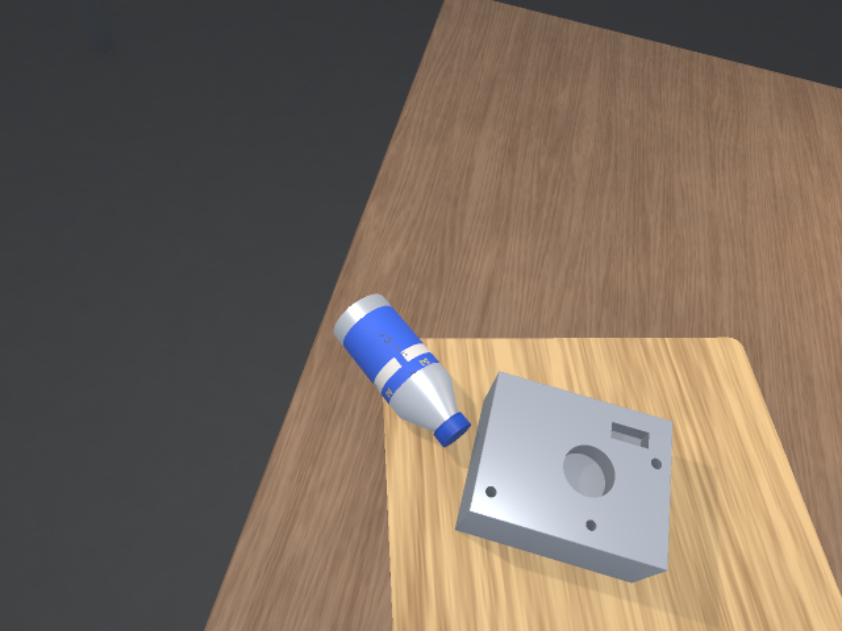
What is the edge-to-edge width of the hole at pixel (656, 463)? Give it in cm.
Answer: 0.9
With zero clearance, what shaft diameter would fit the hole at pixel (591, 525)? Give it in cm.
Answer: 0.8
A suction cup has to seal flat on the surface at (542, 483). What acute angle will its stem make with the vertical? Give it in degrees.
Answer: 0
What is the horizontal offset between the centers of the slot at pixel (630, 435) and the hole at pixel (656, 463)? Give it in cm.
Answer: 2.8
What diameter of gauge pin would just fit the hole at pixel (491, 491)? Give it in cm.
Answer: 0.8
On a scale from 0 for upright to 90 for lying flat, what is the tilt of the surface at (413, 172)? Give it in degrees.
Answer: 90
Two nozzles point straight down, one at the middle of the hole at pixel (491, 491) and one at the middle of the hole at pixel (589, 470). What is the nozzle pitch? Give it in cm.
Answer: 8.0
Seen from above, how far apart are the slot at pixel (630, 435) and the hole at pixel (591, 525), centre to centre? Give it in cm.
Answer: 8.3
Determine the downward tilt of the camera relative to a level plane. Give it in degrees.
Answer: 58
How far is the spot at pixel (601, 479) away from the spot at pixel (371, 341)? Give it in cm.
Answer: 21.7
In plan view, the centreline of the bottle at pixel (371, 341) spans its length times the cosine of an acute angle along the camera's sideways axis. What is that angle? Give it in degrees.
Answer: 52
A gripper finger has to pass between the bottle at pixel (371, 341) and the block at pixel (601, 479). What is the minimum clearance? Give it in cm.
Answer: 0.9
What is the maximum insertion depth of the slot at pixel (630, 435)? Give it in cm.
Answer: 1.5
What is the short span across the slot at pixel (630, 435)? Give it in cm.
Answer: 1.4
